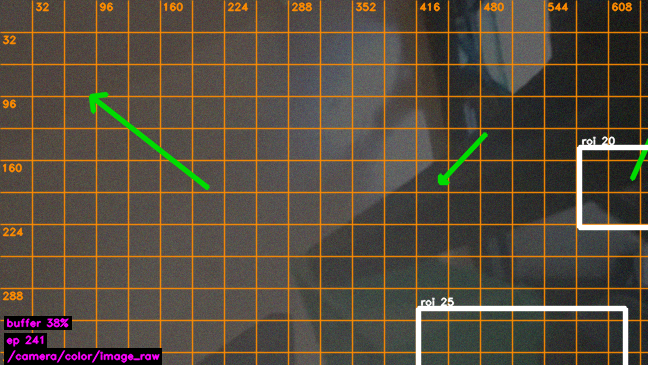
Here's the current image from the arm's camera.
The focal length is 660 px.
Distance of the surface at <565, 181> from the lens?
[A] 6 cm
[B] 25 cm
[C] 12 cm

C

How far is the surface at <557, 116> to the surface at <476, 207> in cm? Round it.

3 cm

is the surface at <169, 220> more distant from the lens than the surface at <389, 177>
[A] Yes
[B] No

B

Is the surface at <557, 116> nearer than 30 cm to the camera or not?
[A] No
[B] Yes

B

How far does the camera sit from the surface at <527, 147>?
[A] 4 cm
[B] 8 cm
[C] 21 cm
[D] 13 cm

D

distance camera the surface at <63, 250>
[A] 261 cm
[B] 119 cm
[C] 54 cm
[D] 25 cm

D

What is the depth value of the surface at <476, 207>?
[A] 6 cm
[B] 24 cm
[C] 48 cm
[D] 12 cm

D

